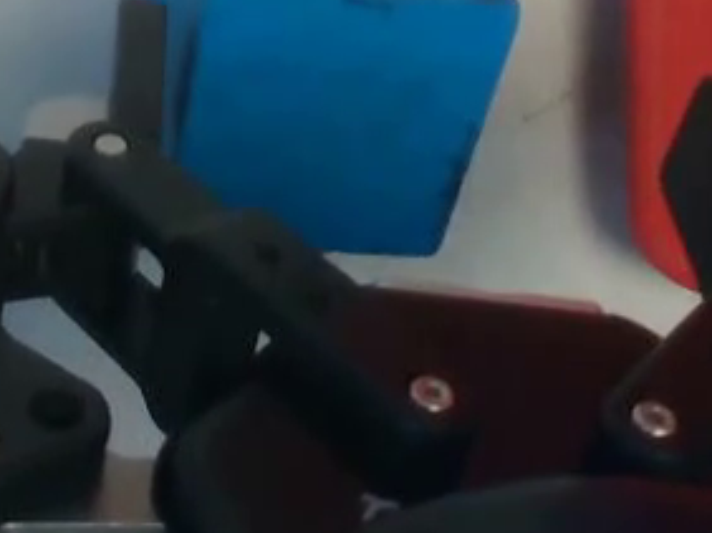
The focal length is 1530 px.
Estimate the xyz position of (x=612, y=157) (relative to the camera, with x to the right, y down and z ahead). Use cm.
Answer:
(5.2, -2.2, 32.2)

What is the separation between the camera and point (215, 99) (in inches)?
9.04

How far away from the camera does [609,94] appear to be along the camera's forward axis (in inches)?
12.28

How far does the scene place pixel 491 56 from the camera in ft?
0.77

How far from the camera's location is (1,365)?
153 mm

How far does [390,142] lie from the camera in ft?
0.79

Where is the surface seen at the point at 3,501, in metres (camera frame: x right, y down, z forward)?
(-0.033, 0.022, 0.142)

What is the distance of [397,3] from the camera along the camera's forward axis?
8.91 inches

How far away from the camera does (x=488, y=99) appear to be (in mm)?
241

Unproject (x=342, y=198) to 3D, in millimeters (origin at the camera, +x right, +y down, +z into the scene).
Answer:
(-2, -11, 247)

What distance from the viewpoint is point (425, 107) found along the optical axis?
23.9 cm

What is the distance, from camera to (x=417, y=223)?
10.01 inches
